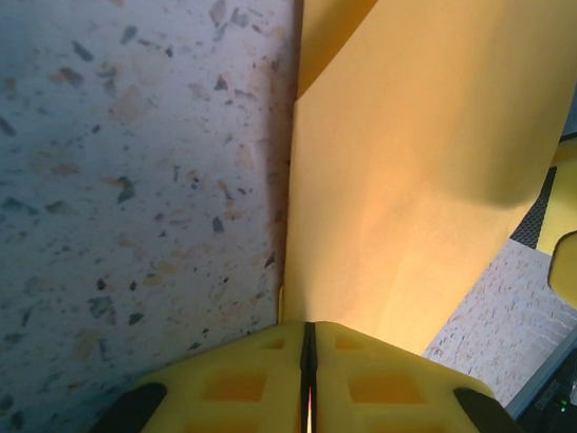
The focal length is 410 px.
I'm trying to aim at the paper at column 441, row 73 — tell me the sideways and up/down shift.
A) 3 cm to the right, then 5 cm down B) 3 cm to the right, then 5 cm up C) 3 cm to the left, then 5 cm down D) 3 cm to the left, then 5 cm up
B
how far do I still have to push forward to be even with the paper at column 441, row 73
A) 6 cm B) 11 cm C) 3 cm
C
